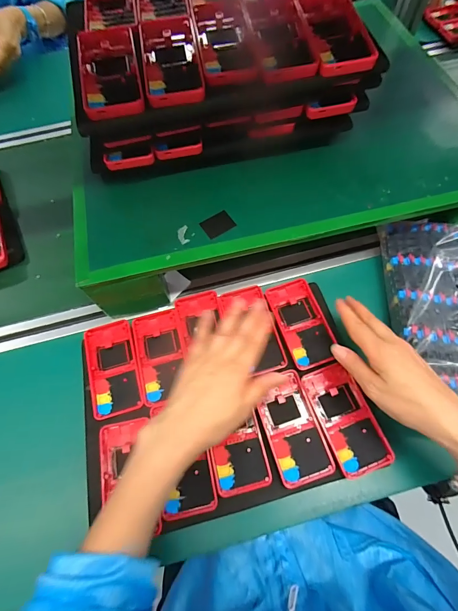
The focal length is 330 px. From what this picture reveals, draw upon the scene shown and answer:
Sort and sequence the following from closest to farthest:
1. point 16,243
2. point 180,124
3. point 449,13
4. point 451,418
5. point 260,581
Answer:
point 451,418 < point 260,581 < point 180,124 < point 16,243 < point 449,13

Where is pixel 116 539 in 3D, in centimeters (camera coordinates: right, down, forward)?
(-9.9, 20.5, 28.7)

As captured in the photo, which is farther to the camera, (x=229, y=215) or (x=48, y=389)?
(x=48, y=389)

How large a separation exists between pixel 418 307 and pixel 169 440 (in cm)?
33.8

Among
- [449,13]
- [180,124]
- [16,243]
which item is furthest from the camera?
[449,13]

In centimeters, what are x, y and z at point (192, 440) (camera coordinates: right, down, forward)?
(-3.4, 12.8, 30.9)

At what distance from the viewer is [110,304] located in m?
0.443

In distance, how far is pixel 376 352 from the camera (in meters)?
0.333

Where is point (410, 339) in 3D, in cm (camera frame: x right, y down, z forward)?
(22.1, 4.1, 39.9)

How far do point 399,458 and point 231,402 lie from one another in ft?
0.741

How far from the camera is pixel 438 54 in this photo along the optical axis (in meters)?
0.764

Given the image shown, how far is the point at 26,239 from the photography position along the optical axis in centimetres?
57.1

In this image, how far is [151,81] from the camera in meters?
0.354

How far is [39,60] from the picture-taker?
0.856 meters

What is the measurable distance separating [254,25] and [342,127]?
16.1 cm

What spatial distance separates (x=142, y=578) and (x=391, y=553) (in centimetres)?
27.6

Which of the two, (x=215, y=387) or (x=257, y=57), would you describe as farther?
(x=257, y=57)

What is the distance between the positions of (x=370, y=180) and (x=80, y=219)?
1.267 feet

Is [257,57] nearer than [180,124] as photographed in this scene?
Yes

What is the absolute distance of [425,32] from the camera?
0.786 m

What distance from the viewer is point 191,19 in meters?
0.387

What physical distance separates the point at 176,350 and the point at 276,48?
0.382 m

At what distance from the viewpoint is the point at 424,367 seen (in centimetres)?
32.9
